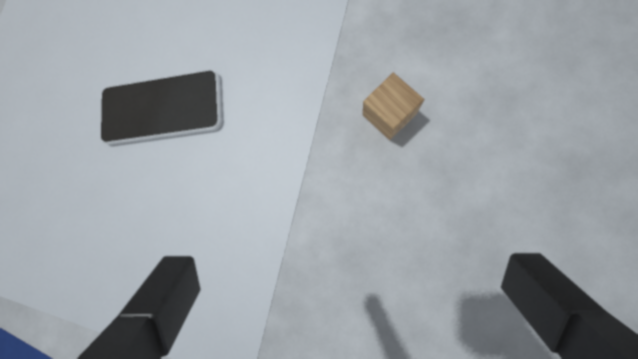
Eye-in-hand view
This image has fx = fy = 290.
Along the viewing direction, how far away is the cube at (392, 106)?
261mm

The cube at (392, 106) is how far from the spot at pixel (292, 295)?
207mm

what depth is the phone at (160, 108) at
327mm

